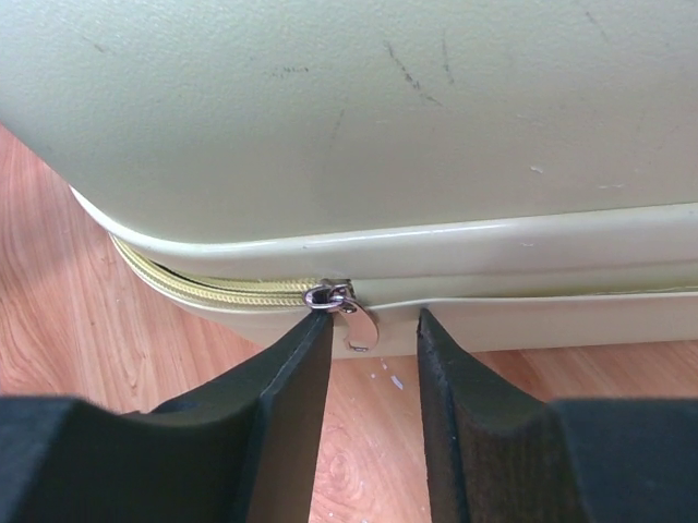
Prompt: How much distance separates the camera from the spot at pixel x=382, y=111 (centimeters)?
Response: Approximately 9.8 cm

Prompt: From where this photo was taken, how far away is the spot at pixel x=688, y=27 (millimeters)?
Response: Approximately 77 mm

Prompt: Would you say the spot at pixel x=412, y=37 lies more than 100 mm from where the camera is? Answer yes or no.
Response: No

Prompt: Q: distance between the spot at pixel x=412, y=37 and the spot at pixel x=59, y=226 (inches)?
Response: Approximately 14.0 in

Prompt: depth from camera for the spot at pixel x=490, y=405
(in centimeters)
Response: Approximately 7.3 cm

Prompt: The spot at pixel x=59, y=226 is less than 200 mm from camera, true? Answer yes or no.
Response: No

